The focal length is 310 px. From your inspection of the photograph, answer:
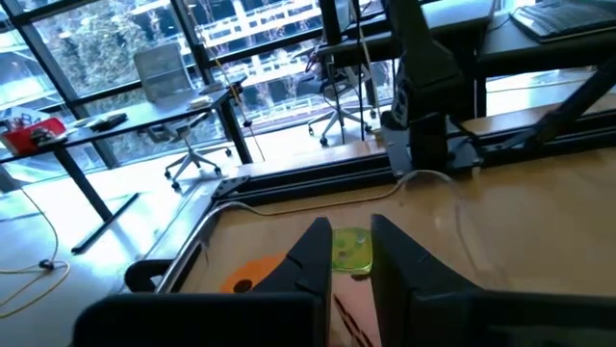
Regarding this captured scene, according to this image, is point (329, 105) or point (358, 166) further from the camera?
point (329, 105)

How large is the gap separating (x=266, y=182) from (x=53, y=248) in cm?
281.9

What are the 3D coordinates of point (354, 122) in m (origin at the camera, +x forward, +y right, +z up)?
(2.854, 0.399, 0.496)

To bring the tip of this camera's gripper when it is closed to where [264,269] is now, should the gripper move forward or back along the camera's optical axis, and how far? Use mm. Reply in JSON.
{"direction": "forward", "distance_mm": 168}

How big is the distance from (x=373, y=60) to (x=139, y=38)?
305.5 cm

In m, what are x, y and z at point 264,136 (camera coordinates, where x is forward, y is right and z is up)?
(3.282, -0.492, 0.429)

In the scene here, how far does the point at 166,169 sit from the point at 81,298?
155.7cm

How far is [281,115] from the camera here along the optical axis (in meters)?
3.325

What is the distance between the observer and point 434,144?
47.8 cm

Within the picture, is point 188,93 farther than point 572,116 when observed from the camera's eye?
Yes

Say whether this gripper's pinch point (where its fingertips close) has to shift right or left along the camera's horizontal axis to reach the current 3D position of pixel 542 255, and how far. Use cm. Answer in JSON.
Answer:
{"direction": "right", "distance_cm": 22.9}

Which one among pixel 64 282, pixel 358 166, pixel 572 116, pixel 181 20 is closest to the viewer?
pixel 572 116

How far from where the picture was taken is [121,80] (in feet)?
10.606

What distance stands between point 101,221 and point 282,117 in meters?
1.939

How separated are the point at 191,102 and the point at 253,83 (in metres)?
1.332

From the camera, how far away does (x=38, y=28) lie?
3.028m

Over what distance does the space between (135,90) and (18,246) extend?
175.6cm

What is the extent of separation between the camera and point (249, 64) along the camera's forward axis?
3.076 meters

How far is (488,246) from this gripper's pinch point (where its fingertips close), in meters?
0.311

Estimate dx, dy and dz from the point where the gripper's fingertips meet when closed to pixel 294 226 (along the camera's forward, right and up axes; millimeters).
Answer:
(366, -36, -56)

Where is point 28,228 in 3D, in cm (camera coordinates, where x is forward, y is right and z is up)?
(292.6, -268.0, -48.9)

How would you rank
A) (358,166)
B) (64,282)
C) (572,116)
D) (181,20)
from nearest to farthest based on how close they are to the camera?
(572,116)
(358,166)
(64,282)
(181,20)

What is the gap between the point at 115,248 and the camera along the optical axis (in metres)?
2.293

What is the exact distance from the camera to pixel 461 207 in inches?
16.30

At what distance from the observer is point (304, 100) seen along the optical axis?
3234 mm

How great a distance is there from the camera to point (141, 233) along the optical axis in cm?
237.9
